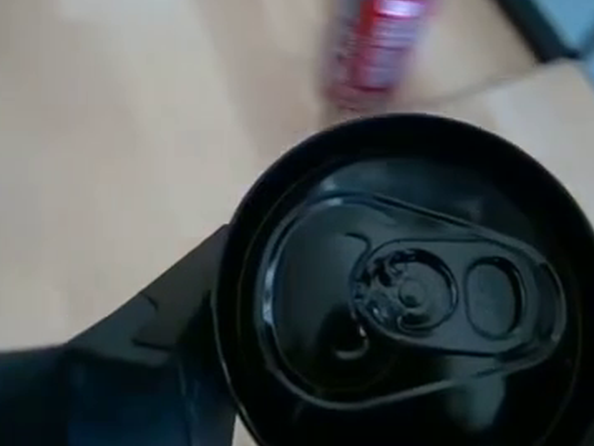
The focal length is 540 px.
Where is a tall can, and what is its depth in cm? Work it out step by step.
Location: (379, 17)
Endpoints: (334, 10), (424, 22)
Size in pixels = √((424 - 334)² + (22 - 10)²) = 91 px
True size ≈ 5.4 cm
Distance = focal length · true size / size in pixels = 540 · 5.4 / 91 = 32.0 cm
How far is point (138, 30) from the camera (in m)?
0.401
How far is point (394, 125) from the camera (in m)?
0.082
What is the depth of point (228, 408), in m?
0.088
